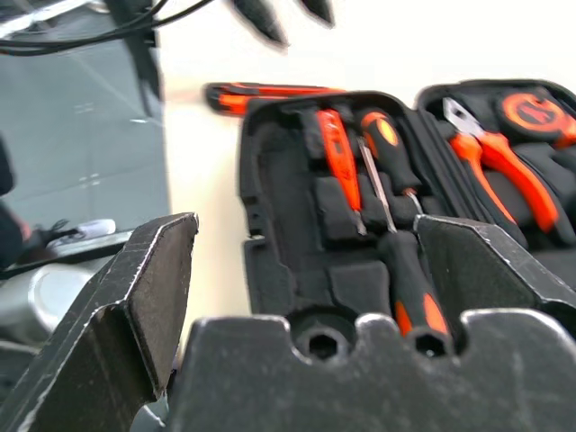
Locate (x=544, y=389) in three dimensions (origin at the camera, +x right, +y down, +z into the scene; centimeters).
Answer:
(3.0, 2.1, 4.2)

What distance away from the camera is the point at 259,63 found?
15.41 inches

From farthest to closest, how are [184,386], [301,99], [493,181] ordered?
[301,99]
[493,181]
[184,386]

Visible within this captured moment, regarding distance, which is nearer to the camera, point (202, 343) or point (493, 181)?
point (202, 343)

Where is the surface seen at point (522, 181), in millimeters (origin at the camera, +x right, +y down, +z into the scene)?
(167, -22, 251)

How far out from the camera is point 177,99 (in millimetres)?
358

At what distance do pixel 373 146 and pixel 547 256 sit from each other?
0.137 meters

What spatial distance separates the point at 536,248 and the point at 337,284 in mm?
134

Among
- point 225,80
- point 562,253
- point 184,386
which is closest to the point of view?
point 184,386

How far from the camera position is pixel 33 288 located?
0.350 meters

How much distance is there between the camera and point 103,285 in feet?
0.198

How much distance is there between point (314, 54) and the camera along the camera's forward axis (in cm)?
40.1

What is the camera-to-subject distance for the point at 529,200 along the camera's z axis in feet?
0.803

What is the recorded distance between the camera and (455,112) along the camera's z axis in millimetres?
299

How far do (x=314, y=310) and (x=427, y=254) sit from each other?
0.388 feet

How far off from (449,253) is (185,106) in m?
0.320

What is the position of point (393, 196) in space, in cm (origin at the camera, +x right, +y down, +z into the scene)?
(7.6, -1.2, 25.0)

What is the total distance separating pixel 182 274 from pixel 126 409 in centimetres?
3.3

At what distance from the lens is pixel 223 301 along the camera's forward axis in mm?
227

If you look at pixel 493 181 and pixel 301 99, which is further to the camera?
pixel 301 99

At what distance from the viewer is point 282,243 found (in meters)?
0.241

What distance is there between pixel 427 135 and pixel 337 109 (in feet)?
0.250

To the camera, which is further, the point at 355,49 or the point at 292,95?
the point at 355,49
